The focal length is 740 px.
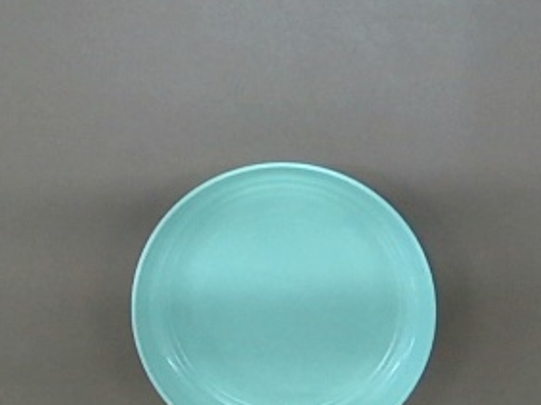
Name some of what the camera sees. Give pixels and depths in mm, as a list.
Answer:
- green plate (283,308): 507 mm

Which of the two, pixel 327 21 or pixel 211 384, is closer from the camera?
pixel 327 21

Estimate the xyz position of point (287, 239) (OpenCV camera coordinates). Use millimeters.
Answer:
(11, 24, 499)

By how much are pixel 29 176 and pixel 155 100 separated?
102 millimetres

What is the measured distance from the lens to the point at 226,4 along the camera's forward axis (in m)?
0.479

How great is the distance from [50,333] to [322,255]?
197 millimetres

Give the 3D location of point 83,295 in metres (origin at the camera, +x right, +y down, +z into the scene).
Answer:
(-0.130, 0.064, 0.516)

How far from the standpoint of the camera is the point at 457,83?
48.0 cm

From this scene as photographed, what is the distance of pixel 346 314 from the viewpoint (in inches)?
19.86

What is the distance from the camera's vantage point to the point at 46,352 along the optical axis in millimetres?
524

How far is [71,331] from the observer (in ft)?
1.708

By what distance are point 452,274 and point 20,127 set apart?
0.308 meters

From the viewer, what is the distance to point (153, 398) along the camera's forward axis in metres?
0.525

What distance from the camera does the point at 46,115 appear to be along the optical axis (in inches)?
19.57

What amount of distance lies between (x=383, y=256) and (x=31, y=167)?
24.5 cm

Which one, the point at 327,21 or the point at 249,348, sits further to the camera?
the point at 249,348

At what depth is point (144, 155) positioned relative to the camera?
498 mm
